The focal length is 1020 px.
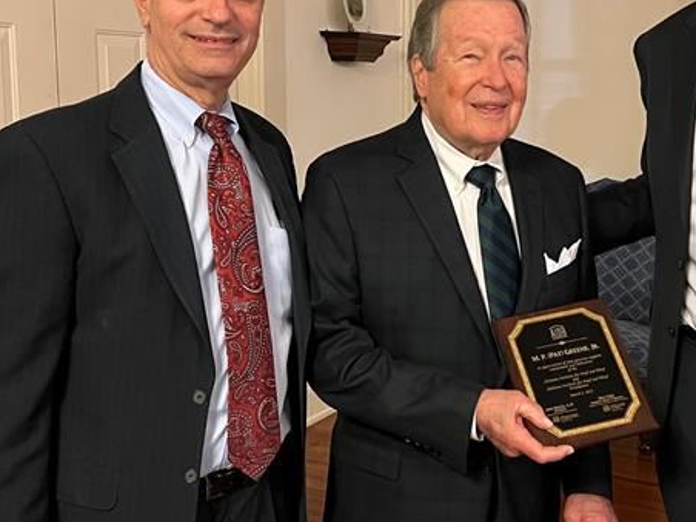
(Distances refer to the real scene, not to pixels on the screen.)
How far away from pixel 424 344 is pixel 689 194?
570mm

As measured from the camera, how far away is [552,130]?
17.1 ft

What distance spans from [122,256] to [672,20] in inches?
44.7

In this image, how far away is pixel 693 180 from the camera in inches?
68.4

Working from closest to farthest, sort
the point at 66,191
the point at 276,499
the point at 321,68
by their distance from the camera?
1. the point at 66,191
2. the point at 276,499
3. the point at 321,68

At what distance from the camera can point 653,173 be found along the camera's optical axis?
184 cm

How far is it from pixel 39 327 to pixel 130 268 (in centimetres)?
13

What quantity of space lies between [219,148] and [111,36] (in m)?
2.34

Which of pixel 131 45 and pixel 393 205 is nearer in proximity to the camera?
pixel 393 205

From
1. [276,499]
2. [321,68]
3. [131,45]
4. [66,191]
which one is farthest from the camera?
[321,68]

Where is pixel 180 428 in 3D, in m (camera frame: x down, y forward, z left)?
(0.22, 1.37, 0.22)

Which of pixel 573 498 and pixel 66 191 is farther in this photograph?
pixel 573 498

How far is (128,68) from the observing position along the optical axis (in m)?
3.69

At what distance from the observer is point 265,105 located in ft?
14.3

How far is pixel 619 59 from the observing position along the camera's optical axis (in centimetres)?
497

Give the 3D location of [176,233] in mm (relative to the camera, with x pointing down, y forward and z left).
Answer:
(-37, 1360, 224)

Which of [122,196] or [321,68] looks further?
[321,68]

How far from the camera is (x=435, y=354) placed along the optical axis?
1.55 meters

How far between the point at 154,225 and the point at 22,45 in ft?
7.27

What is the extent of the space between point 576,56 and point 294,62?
1501 millimetres

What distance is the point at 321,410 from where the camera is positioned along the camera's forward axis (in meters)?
4.87

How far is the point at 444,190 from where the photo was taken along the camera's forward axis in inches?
60.7

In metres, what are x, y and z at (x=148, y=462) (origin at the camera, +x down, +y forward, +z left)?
(0.26, 1.36, 0.26)
